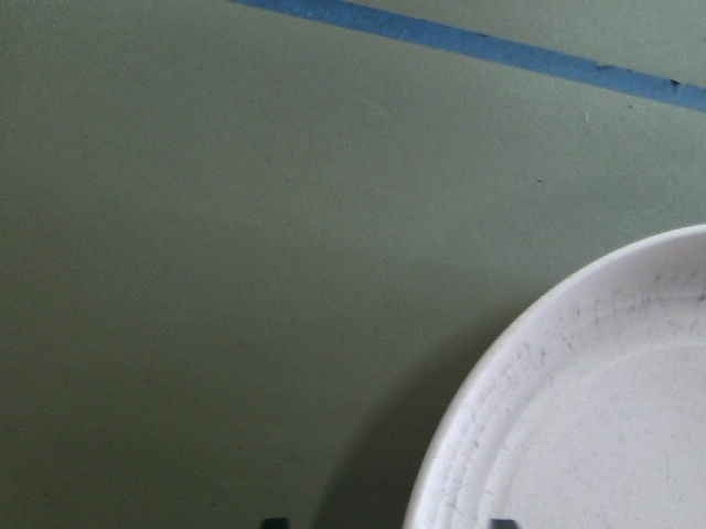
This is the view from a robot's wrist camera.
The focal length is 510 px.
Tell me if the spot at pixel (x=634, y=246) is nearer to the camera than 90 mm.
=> No.
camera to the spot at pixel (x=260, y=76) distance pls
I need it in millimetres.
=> About 179 mm.
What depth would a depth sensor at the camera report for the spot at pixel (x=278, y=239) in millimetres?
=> About 174 mm.
